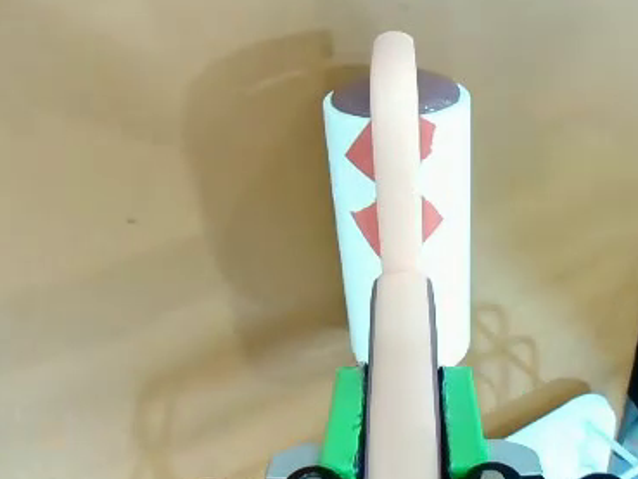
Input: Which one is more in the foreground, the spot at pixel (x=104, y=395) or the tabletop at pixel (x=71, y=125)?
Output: The tabletop at pixel (x=71, y=125)
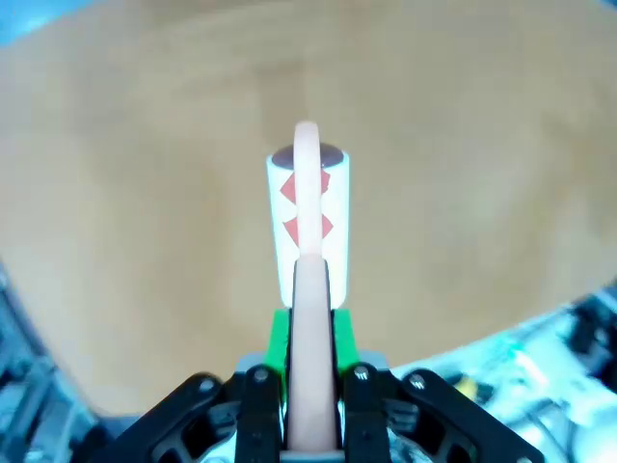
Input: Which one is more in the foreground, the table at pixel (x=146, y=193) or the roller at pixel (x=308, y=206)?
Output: The roller
